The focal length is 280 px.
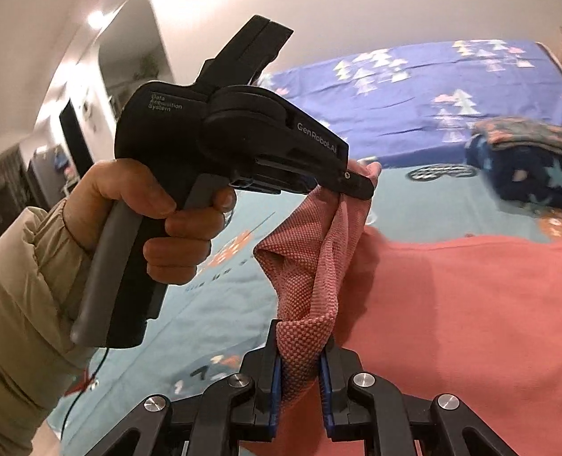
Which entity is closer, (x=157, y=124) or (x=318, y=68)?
(x=157, y=124)

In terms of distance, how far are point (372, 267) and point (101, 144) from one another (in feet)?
11.146

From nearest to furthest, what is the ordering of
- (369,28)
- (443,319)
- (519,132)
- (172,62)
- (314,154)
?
(314,154)
(443,319)
(519,132)
(369,28)
(172,62)

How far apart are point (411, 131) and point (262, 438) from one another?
91.7cm

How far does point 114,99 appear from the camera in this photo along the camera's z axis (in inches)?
114.05

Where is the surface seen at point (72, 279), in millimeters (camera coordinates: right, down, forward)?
(-104, 22, 107)

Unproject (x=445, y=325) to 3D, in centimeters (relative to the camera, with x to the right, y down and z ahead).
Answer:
(12.6, 7.2, 17.4)

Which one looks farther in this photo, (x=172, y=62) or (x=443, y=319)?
(x=172, y=62)

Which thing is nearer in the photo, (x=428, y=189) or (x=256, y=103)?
(x=256, y=103)

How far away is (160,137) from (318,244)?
9.9 centimetres

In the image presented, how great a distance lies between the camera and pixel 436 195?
14.85 inches

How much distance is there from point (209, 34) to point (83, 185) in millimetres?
1862

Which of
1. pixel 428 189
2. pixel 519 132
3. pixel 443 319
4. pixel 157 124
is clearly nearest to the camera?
pixel 157 124

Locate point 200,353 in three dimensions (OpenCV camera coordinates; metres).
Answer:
(-0.081, 0.120, 0.241)

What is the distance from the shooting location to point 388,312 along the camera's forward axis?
8.16 inches

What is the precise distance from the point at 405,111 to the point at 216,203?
0.955 meters

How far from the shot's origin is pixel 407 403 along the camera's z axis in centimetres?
6.3

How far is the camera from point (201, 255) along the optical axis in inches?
5.38

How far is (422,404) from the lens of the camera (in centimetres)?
6.2

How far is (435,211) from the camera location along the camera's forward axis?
0.337m

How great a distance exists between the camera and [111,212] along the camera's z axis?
4.59 inches

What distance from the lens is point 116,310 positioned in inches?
4.41

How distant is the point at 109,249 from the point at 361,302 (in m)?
0.197
